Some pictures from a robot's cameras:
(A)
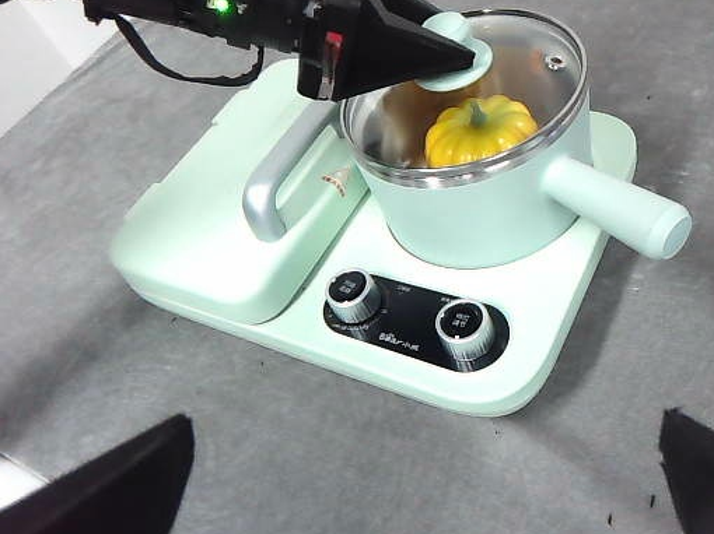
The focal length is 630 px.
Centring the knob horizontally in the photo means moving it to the left.
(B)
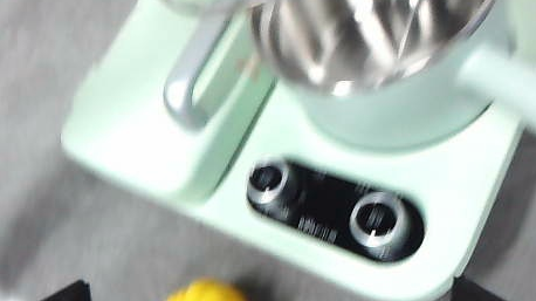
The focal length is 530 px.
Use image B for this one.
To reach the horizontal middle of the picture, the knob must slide left.
